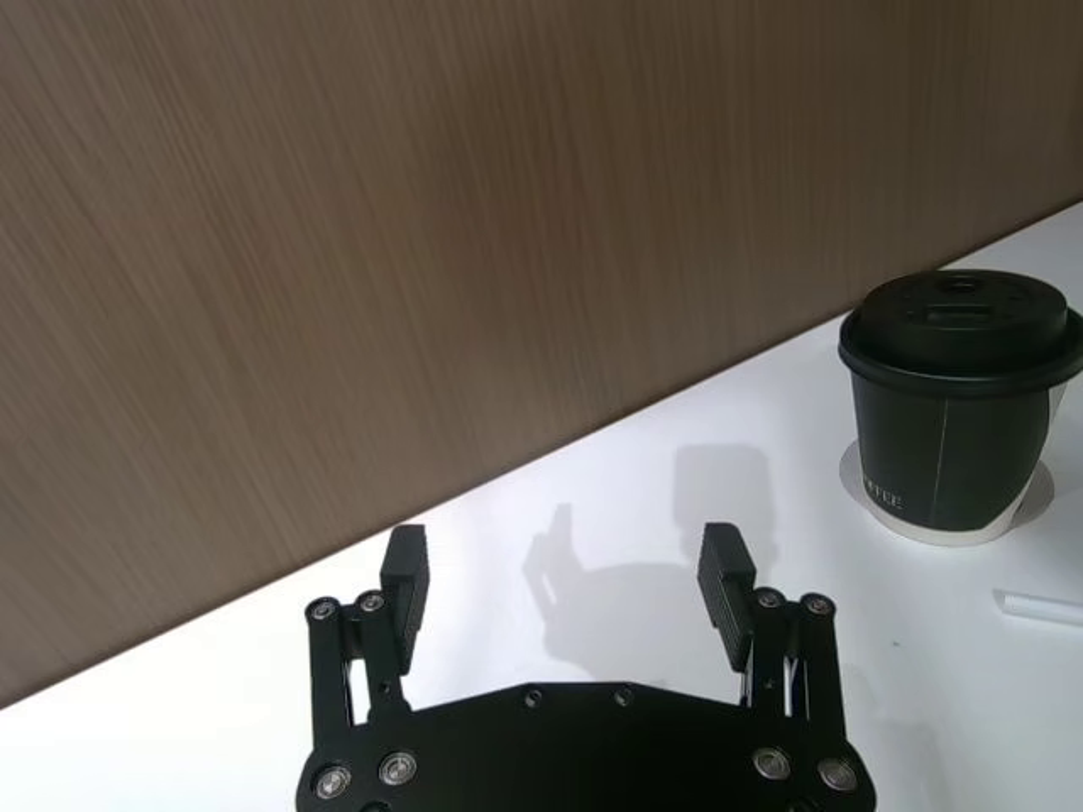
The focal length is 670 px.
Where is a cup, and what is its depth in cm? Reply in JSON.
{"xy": [960, 359], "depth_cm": 24.8}
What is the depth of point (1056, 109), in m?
0.548
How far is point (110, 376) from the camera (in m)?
0.307
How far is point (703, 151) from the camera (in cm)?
41.0
